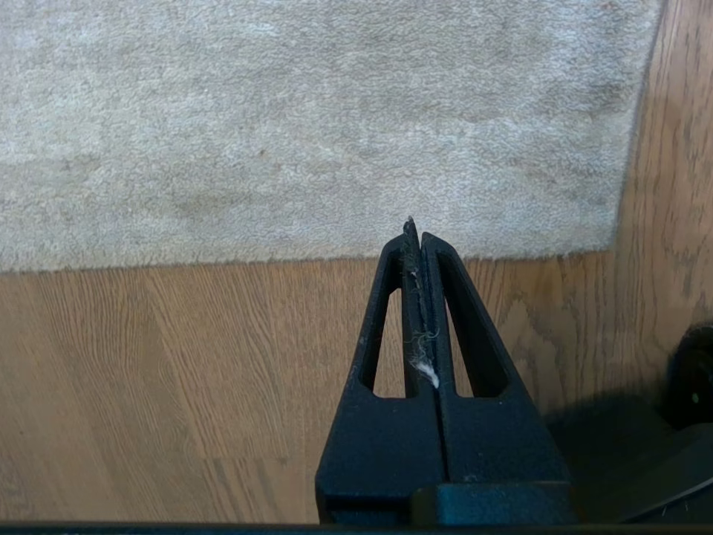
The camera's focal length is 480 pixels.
From the camera's viewpoint, the farther of the spot at pixel (38, 398) and the spot at pixel (300, 221) is the spot at pixel (38, 398).
The spot at pixel (135, 200) sits 19 inches from the camera.
The distance between the lens and the spot at pixel (484, 80) is 16 inches.
